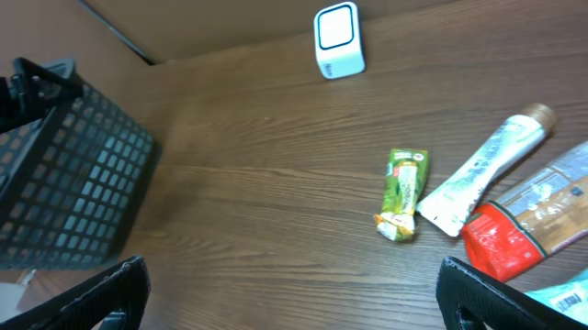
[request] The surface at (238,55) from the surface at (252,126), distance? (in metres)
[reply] 0.270 m
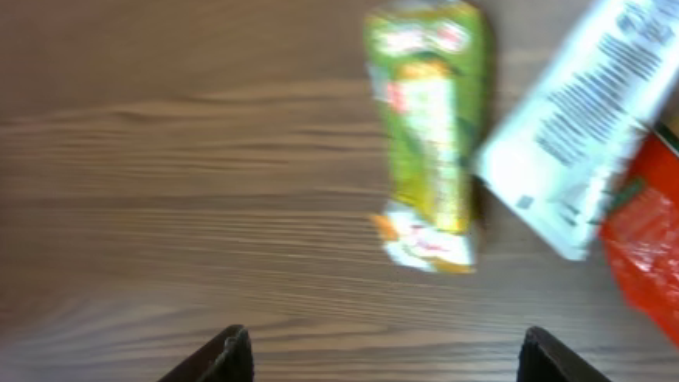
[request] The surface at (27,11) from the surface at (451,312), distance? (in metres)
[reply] 0.406 m
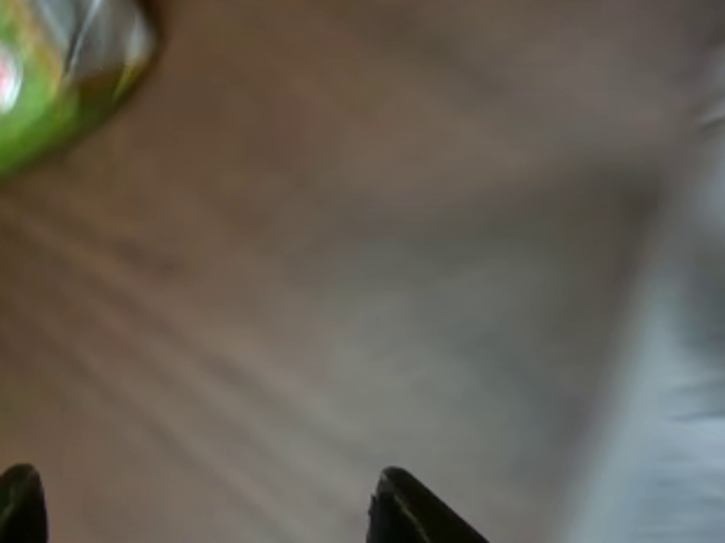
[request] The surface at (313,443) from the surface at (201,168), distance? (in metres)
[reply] 0.077 m
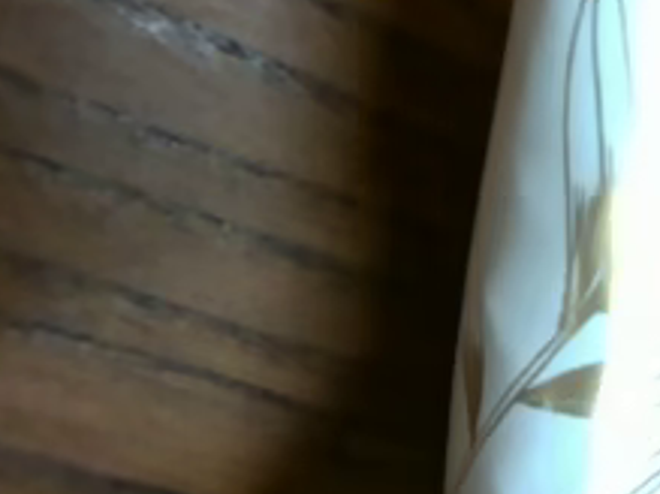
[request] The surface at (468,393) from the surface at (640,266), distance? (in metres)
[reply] 0.017 m
